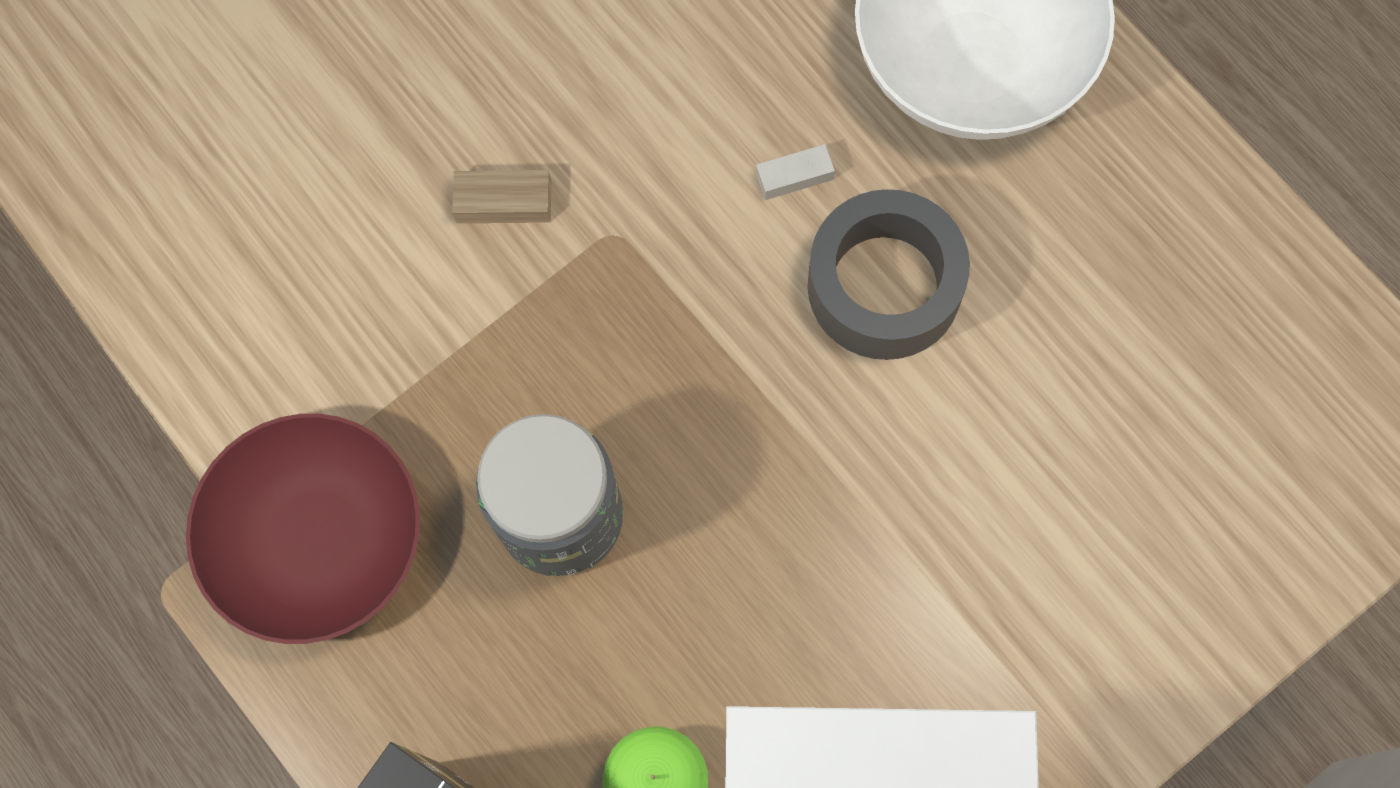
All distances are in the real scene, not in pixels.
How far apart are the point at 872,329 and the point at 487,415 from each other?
0.282 m

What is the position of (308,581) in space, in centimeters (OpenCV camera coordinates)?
(-27.3, 13.1, 121.6)

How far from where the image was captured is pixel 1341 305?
1.257 m

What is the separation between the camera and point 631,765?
3.672 feet

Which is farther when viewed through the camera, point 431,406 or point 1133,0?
point 1133,0

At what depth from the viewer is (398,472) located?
120.6cm

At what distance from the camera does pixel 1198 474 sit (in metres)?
1.226

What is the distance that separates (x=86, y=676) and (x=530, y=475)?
1.238 metres

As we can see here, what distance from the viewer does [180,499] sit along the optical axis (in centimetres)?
218.6

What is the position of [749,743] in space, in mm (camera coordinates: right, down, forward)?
(27, 194, 968)

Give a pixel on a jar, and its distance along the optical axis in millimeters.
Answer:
(550,494), 1107 millimeters

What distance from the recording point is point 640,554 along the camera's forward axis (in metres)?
1.219

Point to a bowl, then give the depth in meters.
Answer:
(302, 528), 1.227 meters

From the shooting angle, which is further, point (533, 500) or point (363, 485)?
point (363, 485)

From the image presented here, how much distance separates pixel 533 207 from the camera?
127.1cm

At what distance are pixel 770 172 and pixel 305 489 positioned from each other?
1.332ft

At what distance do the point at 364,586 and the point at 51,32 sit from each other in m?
0.510

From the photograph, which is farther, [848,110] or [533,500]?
[848,110]

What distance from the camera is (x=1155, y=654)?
1192 mm
